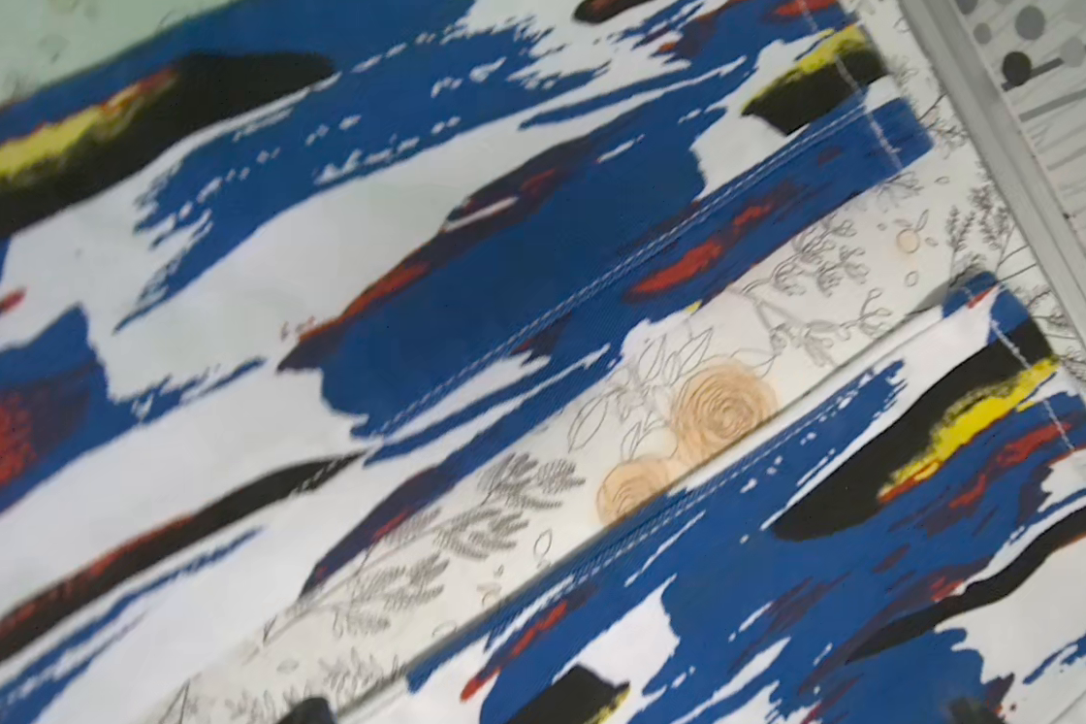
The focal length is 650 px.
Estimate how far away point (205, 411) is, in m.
0.20
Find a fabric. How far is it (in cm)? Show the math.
Position in the image: (134, 344)
Edge pixels: (51, 88), (367, 550)
Size in pixels = √((367 - 51)² + (550 - 88)²) = 560 px
True size ≈ 17.0 cm
Depth = focal length × true size / size in pixels = 650 × 17.0 / 560 = 19.7 cm
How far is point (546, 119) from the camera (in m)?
0.23
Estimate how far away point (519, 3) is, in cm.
23.4
